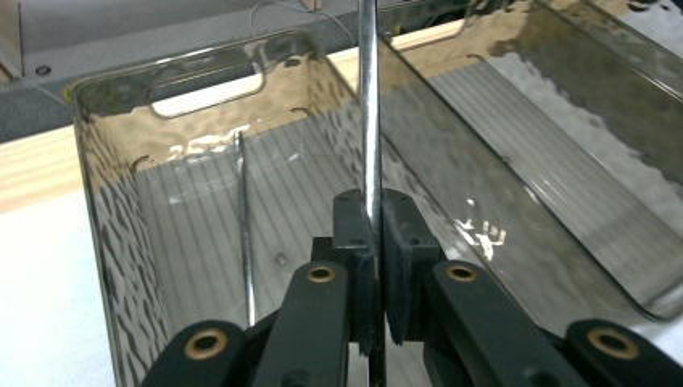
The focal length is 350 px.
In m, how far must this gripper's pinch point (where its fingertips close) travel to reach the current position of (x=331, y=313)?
0.06

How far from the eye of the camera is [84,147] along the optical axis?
7.20 inches

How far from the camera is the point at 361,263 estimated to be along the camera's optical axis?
77 mm

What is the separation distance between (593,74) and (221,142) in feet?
0.99

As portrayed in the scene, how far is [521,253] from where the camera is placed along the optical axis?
7.91 inches

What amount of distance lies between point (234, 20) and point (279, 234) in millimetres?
1691

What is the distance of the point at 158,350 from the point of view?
0.554ft

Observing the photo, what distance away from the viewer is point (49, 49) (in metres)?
1.48

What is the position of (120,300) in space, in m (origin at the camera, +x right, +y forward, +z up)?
(-0.094, 0.148, -0.045)

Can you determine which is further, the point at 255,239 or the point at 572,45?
the point at 572,45

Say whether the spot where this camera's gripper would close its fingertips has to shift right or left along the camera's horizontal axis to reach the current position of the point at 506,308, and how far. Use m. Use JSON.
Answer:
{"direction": "right", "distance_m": 0.019}

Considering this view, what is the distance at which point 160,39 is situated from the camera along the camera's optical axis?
1.53 m

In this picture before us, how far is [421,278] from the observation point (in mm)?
76

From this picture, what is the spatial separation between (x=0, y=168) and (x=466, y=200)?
346 mm

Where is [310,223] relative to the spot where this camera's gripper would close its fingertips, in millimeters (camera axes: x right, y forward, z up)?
(-32, 133, -13)

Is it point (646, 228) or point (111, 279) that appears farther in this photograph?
point (646, 228)

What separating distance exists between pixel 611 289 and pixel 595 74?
197 mm

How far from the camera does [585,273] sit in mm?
165

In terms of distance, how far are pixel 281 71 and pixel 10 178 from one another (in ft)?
0.72

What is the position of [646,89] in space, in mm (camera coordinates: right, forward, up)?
(217, 246, 74)

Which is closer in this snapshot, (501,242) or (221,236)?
(501,242)

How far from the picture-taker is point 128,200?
0.22 metres

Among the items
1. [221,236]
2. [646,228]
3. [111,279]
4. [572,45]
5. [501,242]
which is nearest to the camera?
[111,279]

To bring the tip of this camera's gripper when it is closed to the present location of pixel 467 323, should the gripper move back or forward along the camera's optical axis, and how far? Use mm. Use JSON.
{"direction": "back", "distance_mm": 57}

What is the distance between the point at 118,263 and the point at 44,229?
12.1 cm

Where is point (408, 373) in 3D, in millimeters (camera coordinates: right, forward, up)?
(38, 196, -101)

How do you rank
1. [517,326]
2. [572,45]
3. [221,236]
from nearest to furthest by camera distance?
1. [517,326]
2. [221,236]
3. [572,45]
